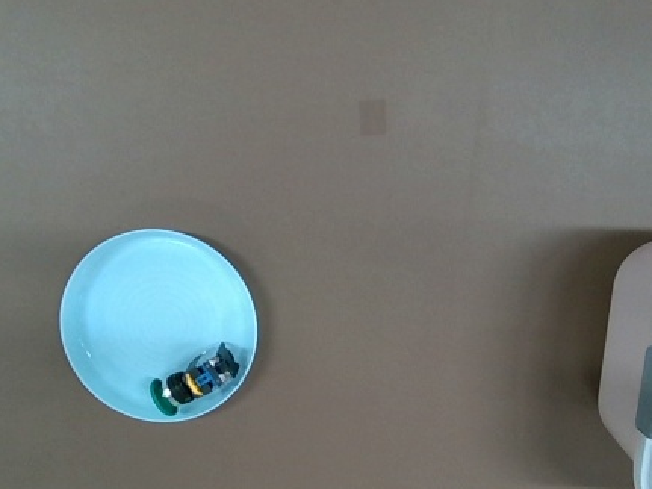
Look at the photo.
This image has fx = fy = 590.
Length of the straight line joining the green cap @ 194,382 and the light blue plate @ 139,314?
89 mm.
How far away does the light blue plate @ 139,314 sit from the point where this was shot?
550 mm.
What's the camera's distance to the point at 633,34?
520 mm.
